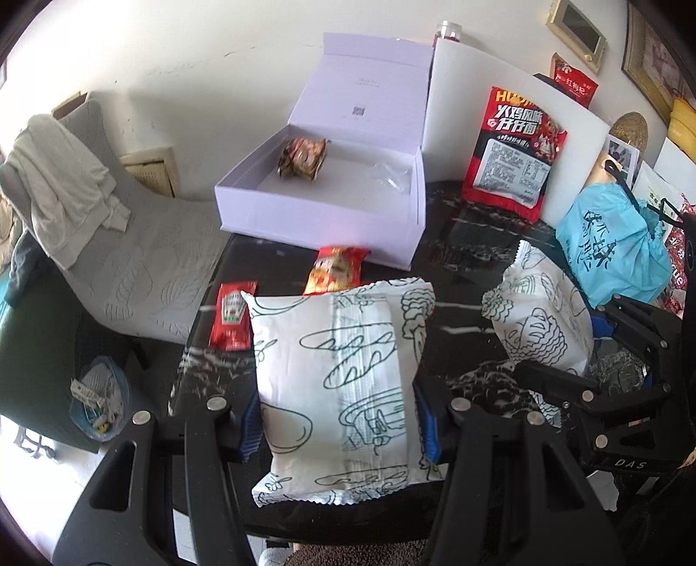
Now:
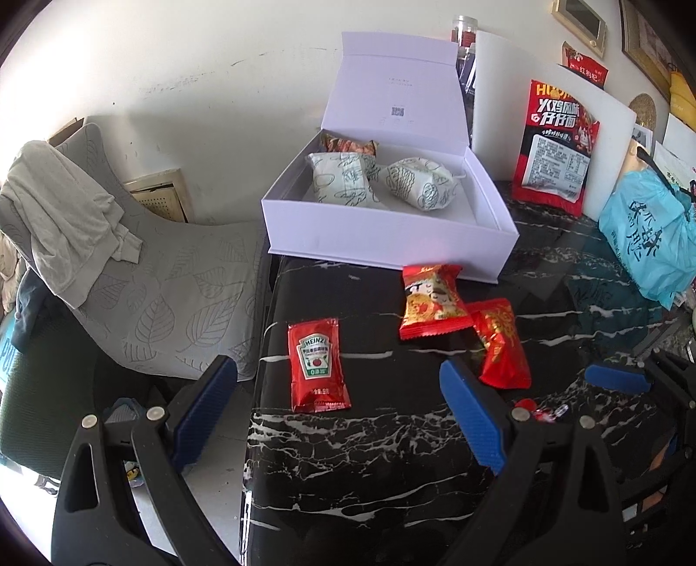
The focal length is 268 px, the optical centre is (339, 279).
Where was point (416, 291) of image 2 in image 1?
[319, 266]
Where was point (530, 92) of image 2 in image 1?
[489, 97]
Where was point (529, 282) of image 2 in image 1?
[447, 274]
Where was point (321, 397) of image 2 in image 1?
[230, 338]
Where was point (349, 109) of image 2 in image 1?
[315, 107]
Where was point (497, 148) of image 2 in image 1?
[451, 149]
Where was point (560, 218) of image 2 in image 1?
[511, 221]
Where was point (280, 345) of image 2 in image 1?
[213, 299]
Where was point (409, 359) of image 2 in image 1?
hidden
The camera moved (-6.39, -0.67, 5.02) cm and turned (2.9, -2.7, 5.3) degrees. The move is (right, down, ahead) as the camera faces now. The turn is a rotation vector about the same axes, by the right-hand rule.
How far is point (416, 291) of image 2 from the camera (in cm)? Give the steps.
Match in image 1: (319, 266)
Lens distortion: small
With the camera's turn undone = (319, 266) rotated by (-2.9, 2.7, -5.3) degrees = (331, 281)
Disparity in x = 331 - 416 = -85 px
Pixels from centre = 331 - 339 = -8 px
Depth = (focal length · move right - pixels from centre · move ahead) / disparity = (268 · (-6.39) - (-8) · 5.02) / (-85) = (-1712.52 - (-40.16)) / (-85) = -1672.36 / (-85) = 19.7 cm
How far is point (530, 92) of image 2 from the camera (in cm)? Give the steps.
Match in image 1: (489, 97)
Lens distortion: too large to triangulate
Estimated depth ≈ 24.0 cm
